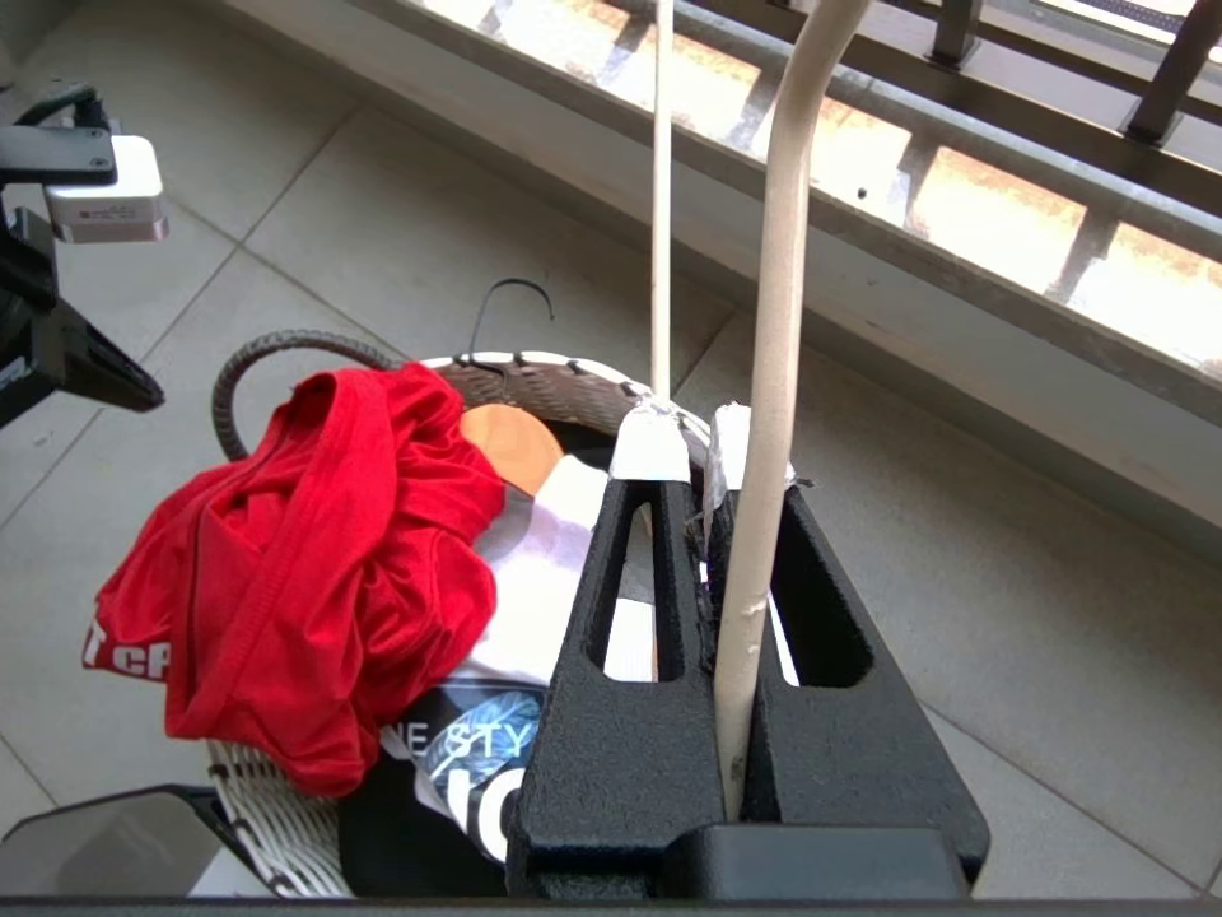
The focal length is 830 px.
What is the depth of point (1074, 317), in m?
0.511
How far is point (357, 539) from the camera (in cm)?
39.4
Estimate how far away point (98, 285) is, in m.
1.088
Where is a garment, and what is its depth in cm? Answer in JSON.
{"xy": [301, 594], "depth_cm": 38.6}
